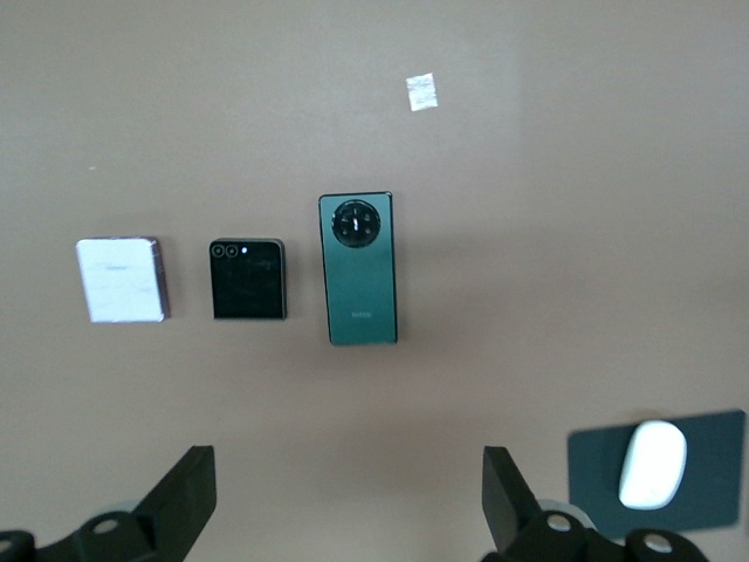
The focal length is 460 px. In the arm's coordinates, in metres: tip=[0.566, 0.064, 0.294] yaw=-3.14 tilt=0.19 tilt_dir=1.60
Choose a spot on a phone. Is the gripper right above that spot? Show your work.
Phone: at (355, 219)
Going straight down, the gripper lands at: (365, 265)
Offset right in the image ≈ -0.009 m
Offset up in the image ≈ 0.045 m
Image right, in the arm's axes = (cos(yaw), sin(yaw)) = (cos(-3.14), sin(-3.14)) = (-1.000, -0.002)
Image up, in the arm's axes = (-sin(yaw), cos(yaw)) = (0.002, -1.000)
Move = offset right · image right + offset up · image up = -0.009 · (-1.000, -0.002) + 0.045 · (0.002, -1.000) = (0.009, -0.045) m
Goal = tip + move = (0.566, 0.064) + (0.009, -0.045) = (0.575, 0.019) m
Distance to move = √(0.009² + (-0.045)²) = 0.046 m
Lined up (within 0.02 m)? 0.046 ≥ 0.02, so no
